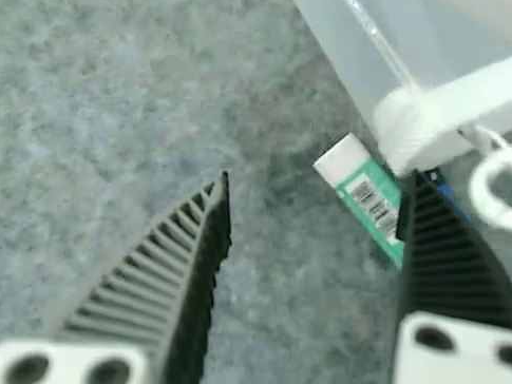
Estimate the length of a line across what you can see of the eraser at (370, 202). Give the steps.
True span ≈ 2.0 cm
Edge pixels: (355, 215), (395, 182)
Apparent span = √((395 − 355)² + (215 − 182)²) = 52 px
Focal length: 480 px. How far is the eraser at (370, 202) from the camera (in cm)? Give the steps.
Depth = focal length × true span ÷ apparent span = 480 × 2.0 ÷ 52 = 18.5 cm
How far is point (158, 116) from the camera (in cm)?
19.0
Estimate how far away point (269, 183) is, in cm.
18.8
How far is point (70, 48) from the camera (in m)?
0.19
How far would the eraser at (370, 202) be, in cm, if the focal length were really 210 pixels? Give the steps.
Depth = focal length × true span ÷ apparent span = 210 × 2.0 ÷ 52 = 8.1 cm
